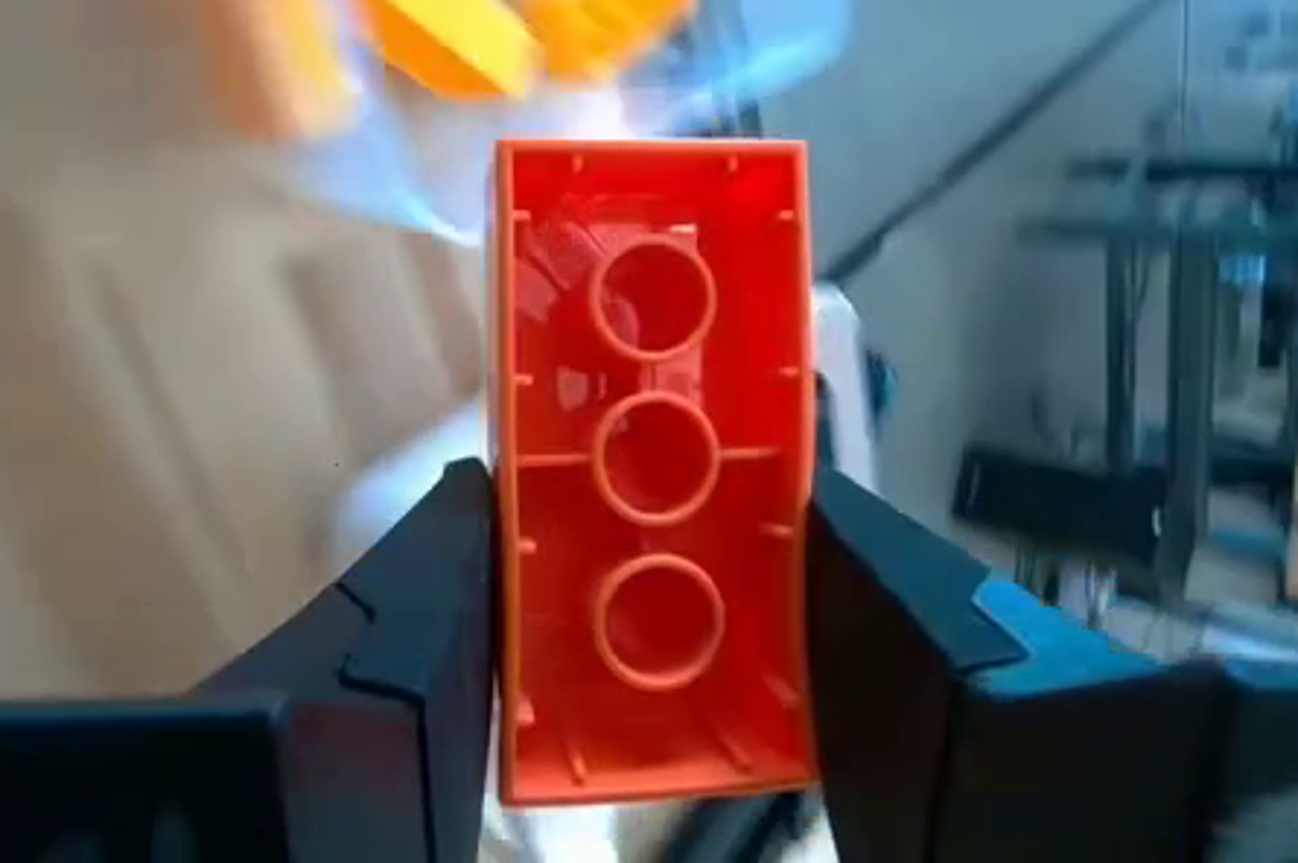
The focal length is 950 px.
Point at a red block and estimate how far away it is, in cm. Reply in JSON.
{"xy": [651, 231], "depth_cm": 9.8}
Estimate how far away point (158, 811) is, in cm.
3.6
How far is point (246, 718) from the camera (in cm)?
3.5
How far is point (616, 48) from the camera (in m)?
0.343
